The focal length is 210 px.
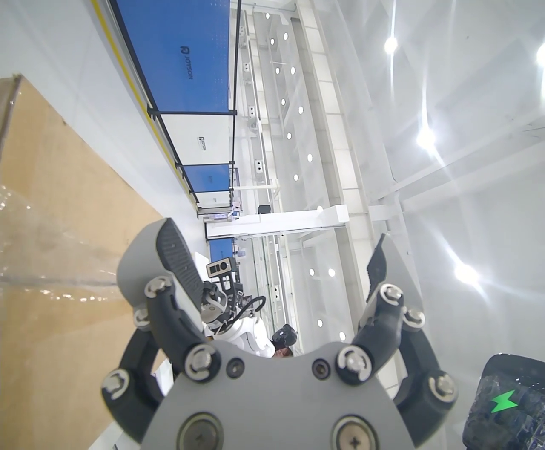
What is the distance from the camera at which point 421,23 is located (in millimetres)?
3131

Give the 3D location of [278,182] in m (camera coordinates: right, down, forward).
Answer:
(0.020, -1.484, 7.145)

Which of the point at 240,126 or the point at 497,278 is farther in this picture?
the point at 240,126

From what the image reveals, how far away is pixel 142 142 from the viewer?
7.605 ft

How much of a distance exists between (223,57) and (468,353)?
17.697ft

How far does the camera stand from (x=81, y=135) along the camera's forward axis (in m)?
1.283

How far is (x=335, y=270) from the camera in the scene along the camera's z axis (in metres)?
5.629

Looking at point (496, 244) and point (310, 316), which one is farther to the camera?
point (310, 316)

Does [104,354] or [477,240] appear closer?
[104,354]

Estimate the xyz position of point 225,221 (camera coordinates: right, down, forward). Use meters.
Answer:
(-1.561, -0.106, 6.074)

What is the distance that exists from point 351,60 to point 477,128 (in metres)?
3.448

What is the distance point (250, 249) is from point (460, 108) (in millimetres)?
6073

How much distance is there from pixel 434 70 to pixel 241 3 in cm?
335.4

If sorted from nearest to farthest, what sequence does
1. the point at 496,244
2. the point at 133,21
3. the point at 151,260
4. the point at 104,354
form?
the point at 151,260 → the point at 104,354 → the point at 133,21 → the point at 496,244

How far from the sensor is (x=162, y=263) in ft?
0.261

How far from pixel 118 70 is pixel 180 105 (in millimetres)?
767

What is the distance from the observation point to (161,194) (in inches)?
112.25

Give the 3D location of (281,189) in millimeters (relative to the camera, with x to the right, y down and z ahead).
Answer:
(124, -1225, 7118)

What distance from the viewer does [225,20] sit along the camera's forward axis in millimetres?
1724

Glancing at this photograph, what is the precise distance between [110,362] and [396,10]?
5.885 m

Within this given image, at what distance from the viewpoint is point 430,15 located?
9.687ft

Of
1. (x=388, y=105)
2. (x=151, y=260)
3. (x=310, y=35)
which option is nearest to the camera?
(x=151, y=260)

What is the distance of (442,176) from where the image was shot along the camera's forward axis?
131.50 inches
